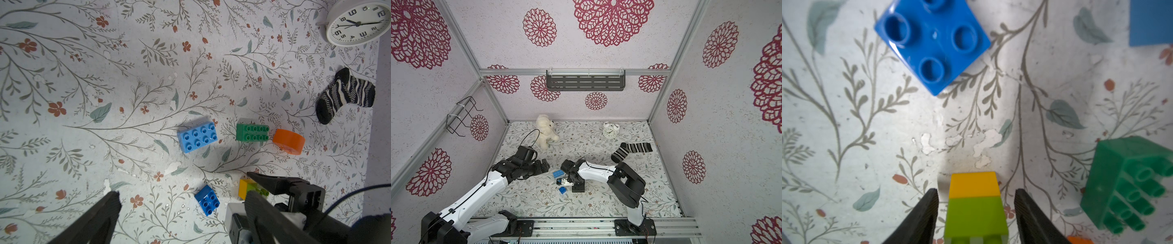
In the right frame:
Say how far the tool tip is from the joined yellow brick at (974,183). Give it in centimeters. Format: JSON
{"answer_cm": 1.2}
